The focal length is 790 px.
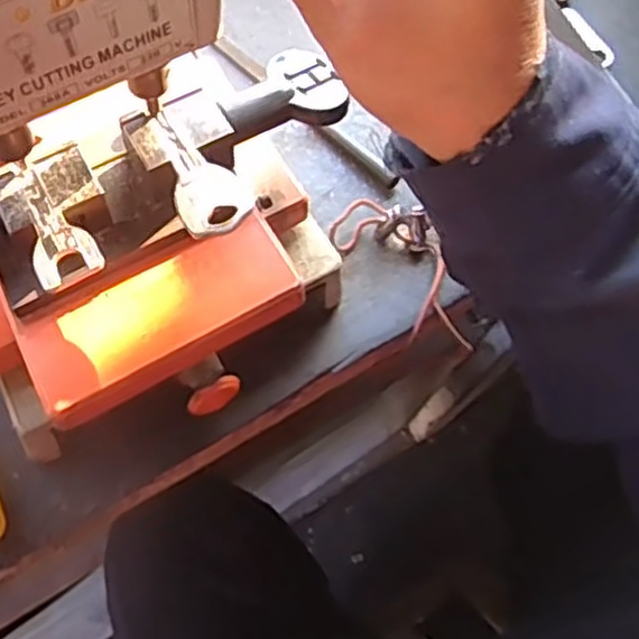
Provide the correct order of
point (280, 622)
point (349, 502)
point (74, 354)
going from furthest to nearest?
point (349, 502), point (280, 622), point (74, 354)

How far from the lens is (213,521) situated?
61.3 centimetres

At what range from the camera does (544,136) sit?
0.230 meters

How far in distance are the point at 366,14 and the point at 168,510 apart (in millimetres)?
489

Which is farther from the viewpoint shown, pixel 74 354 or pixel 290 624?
pixel 290 624

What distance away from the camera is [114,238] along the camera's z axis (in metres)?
0.295

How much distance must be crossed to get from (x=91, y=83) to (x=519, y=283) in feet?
0.505

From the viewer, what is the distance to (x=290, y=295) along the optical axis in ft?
0.998

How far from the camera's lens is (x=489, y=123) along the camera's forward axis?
0.737ft

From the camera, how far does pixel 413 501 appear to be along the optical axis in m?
1.083

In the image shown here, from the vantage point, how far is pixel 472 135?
0.229m

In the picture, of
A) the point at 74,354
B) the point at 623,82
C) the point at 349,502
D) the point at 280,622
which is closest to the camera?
the point at 74,354

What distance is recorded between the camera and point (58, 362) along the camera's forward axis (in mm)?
283

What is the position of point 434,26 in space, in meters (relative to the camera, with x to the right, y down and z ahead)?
(0.030, -0.077, 0.199)

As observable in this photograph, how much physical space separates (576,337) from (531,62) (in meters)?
0.098

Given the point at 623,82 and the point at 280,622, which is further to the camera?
the point at 280,622

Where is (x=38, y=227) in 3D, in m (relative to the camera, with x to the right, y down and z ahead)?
(-0.098, -0.033, 0.265)

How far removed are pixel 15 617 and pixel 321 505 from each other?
0.474 metres

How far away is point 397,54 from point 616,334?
4.81 inches

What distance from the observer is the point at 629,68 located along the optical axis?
0.445 m

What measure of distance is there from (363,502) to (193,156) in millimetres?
851

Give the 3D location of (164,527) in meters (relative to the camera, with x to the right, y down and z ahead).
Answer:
(-0.117, 0.147, 0.610)

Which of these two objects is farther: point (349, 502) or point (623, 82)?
point (349, 502)
